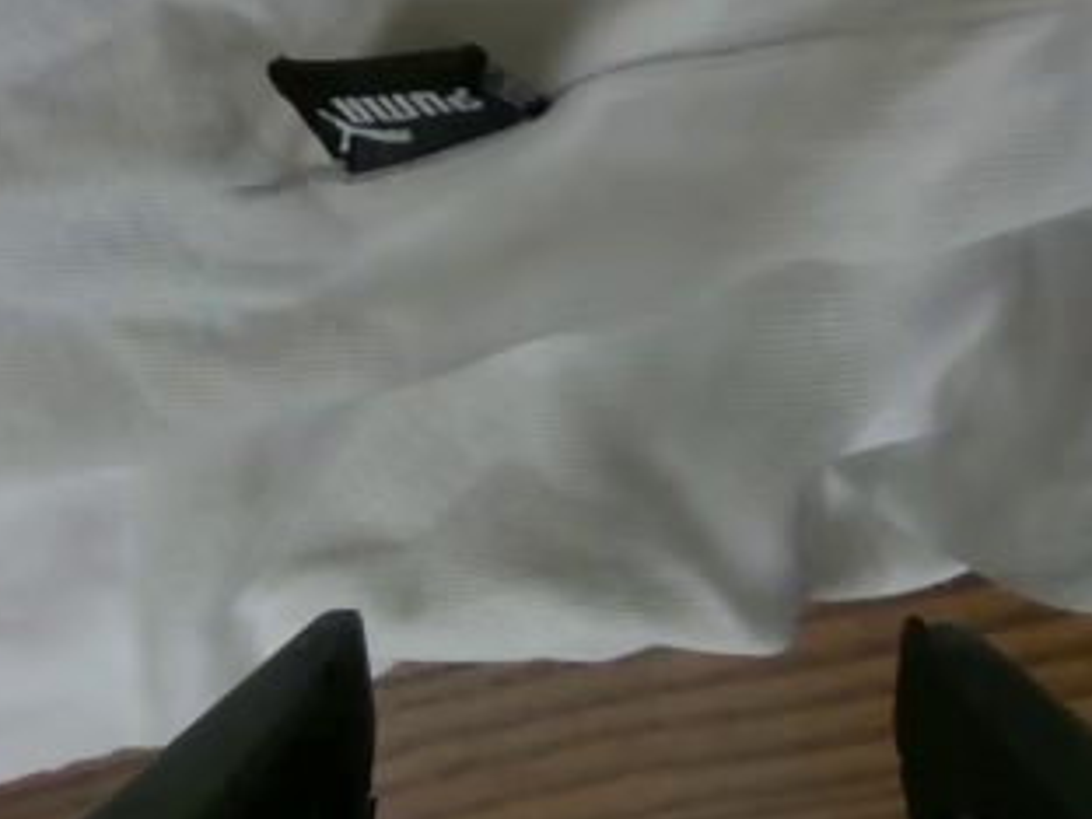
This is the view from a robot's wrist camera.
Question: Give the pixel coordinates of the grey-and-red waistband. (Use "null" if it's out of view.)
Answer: null

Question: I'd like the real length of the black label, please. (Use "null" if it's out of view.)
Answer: around 22 millimetres

